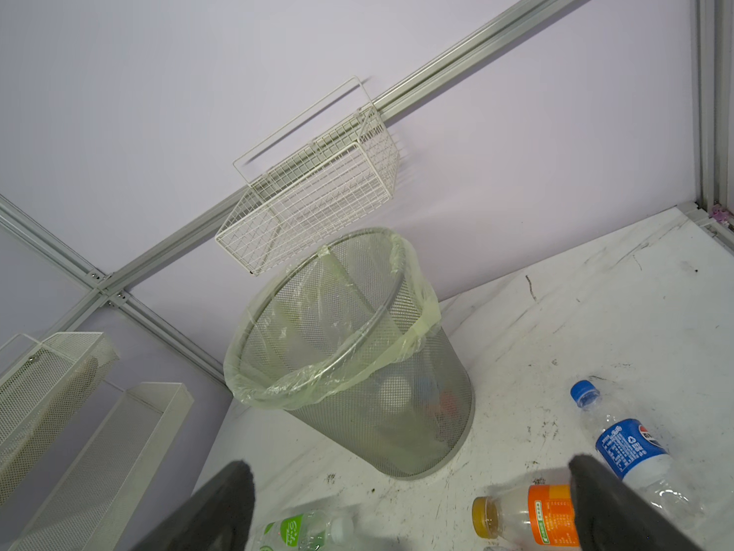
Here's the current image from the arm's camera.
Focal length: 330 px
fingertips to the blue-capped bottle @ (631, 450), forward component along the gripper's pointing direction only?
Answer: 17 centimeters
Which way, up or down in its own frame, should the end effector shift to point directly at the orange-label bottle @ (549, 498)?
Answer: down
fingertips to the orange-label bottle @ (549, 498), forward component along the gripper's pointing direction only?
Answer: 16 centimeters
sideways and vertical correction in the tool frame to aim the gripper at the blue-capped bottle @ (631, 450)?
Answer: right: 24 centimeters, down: 21 centimeters
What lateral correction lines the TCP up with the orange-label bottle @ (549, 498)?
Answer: right: 15 centimeters
